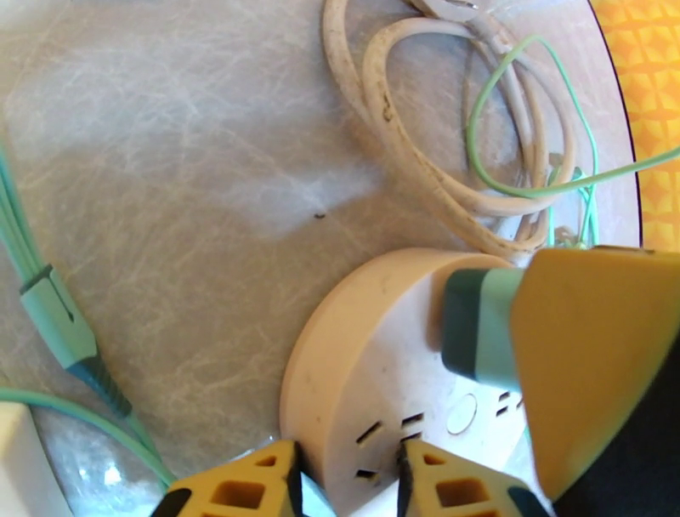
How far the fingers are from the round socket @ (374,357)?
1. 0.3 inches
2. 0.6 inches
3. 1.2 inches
3

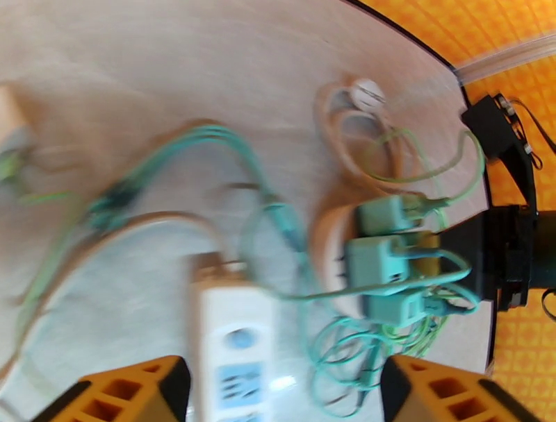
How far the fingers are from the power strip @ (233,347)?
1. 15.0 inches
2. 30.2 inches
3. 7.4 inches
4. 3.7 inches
4

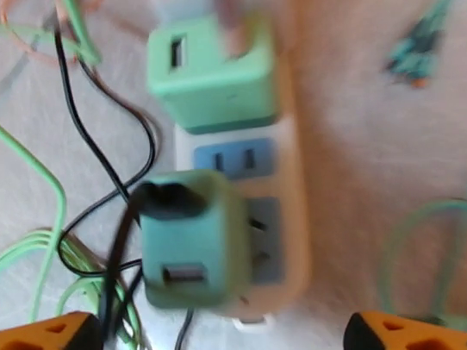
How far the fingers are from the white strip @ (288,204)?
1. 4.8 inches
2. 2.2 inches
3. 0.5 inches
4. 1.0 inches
2

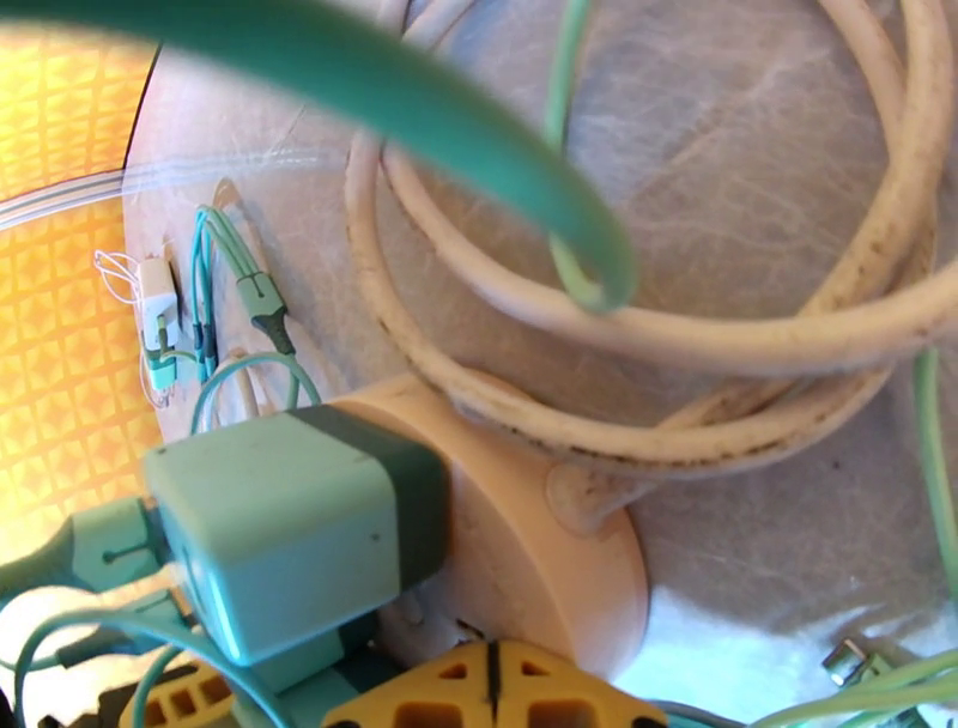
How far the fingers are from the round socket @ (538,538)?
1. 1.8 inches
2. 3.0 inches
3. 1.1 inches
3

